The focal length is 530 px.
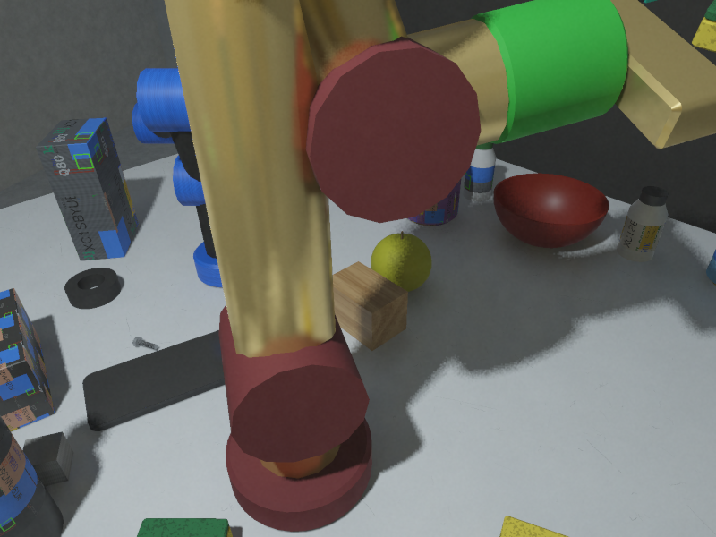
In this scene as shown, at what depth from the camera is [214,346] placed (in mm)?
568

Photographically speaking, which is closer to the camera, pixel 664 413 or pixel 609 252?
pixel 664 413

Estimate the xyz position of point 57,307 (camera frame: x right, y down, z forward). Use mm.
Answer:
(-365, 47, 642)

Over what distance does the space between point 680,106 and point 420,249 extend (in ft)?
1.199

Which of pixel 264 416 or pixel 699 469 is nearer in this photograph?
pixel 264 416

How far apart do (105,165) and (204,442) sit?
1.333ft

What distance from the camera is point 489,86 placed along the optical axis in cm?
28.1

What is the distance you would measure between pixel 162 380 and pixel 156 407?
32 millimetres

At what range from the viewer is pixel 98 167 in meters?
0.661

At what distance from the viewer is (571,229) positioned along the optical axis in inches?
26.06

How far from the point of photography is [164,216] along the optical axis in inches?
32.32

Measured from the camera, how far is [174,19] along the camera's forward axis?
231 mm

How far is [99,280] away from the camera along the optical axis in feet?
2.198

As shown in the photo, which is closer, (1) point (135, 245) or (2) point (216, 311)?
(2) point (216, 311)

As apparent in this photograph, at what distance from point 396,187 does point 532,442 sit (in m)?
0.305

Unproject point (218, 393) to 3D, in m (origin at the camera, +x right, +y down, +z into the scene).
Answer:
(-0.139, 0.124, 0.525)

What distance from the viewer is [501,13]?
11.40 inches
